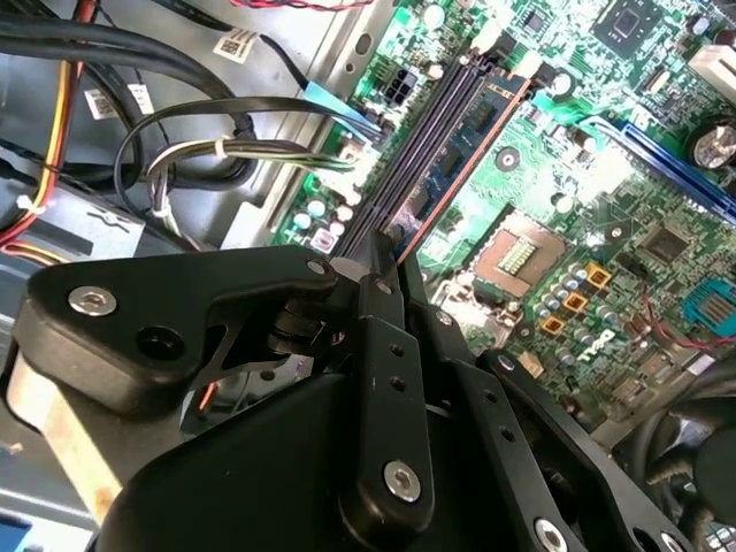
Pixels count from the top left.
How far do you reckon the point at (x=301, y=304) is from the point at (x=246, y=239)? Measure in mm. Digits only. 146
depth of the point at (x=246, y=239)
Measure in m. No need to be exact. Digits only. 0.24
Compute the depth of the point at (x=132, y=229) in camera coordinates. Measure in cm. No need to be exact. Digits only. 19
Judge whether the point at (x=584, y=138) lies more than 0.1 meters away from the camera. yes
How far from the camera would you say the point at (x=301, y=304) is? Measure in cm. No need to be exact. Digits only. 11
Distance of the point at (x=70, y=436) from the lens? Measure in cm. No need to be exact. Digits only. 6
